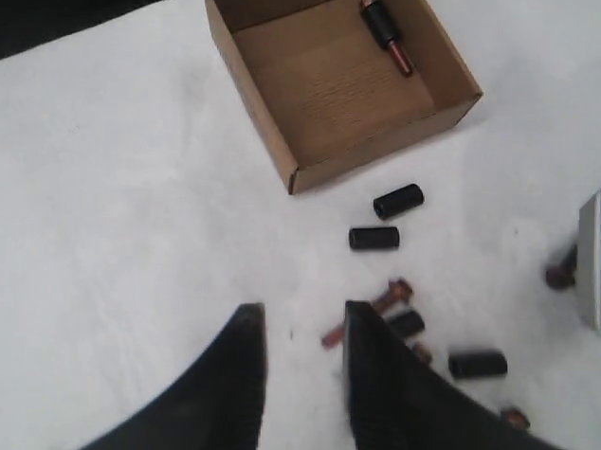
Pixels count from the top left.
| the point at (384, 306) range from camera | 32.2 cm. |
| distance camera to the point at (495, 392) | 32.2 cm. |
| distance the point at (495, 392) to the cardboard box at (385, 149) | 18.1 cm. |
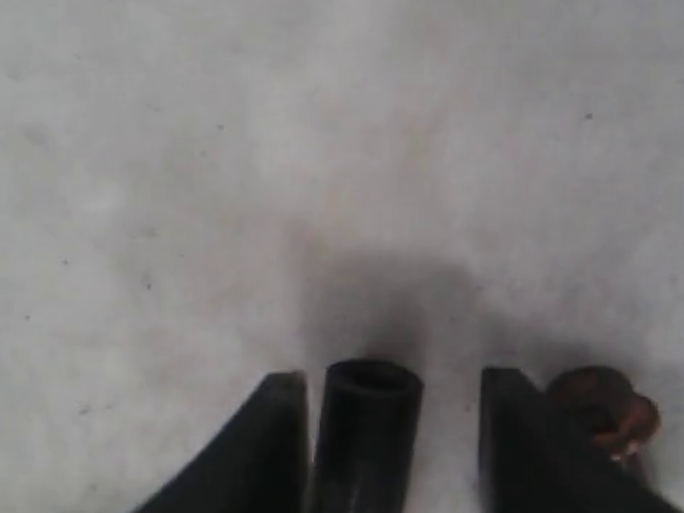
| the point at (664, 192) range from camera | 13.1 cm. |
| distance camera to the sleeve at (362, 468) | 12.6 cm. |
| distance the point at (417, 461) to the sleeve at (362, 468) | 2.4 cm. |
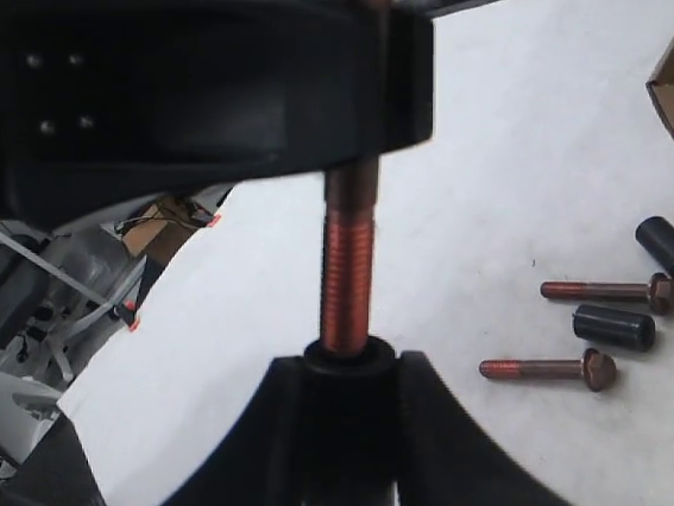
| the spare sleeve at (672, 248) range from camera | 30.0 cm. |
| distance camera to the point at (219, 33) | 9.3 cm. |
| distance the point at (502, 204) to the spare sleeve at (672, 248) | 13.5 cm. |
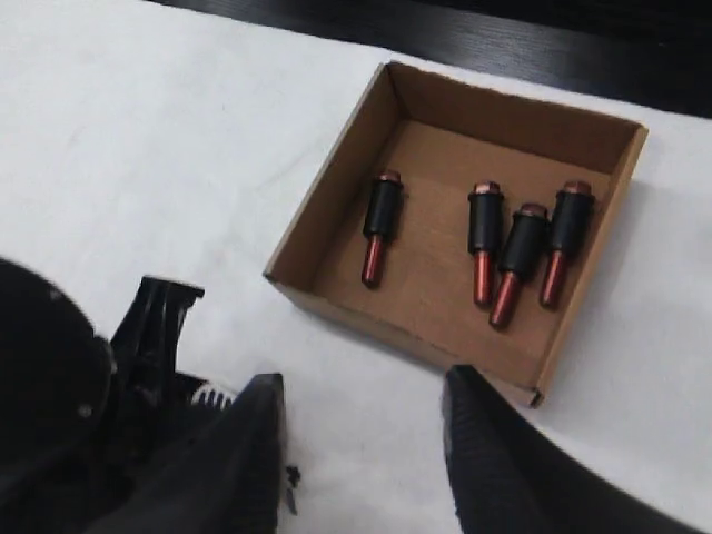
| the point at (658, 112) range from camera | 33.8 cm. |
| distance camera to the cardboard box at (335, 200) | 32.6 cm. |
| distance the point at (177, 138) to the cardboard box at (335, 200) | 14.4 cm. |
